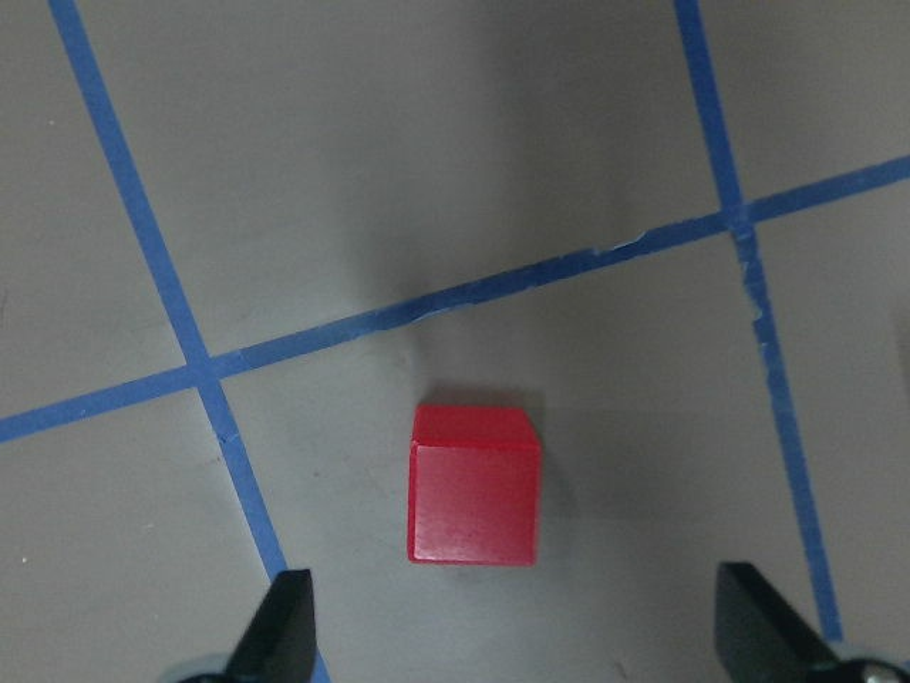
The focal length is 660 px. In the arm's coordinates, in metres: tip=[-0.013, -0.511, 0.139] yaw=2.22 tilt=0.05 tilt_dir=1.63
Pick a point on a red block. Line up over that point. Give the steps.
Red block: pixel (475, 484)
Spot straight below the gripper: (486, 475)
Gap right in the picture ≈ -0.005 m
Gap up in the picture ≈ -0.003 m
Picture right, in the arm's axes = (cos(yaw), sin(yaw)) = (cos(2.22), sin(2.22)) = (-0.605, 0.797)
Picture up, in the arm's axes = (-sin(yaw), cos(yaw)) = (-0.797, -0.605)
Move = gap right · picture right + gap up · picture up = -0.005 · (-0.605, 0.797) + (-0.003) · (-0.797, -0.605) = (0.005, -0.002) m
New position = tip + move = (-0.013, -0.511) + (0.005, -0.002) = (-0.008, -0.513) m
Distance to move = √(0.005² + (-0.002)²) = 0.005 m
Lined up to begin with (within 0.02 m)? 0.005 < 0.02, so yes
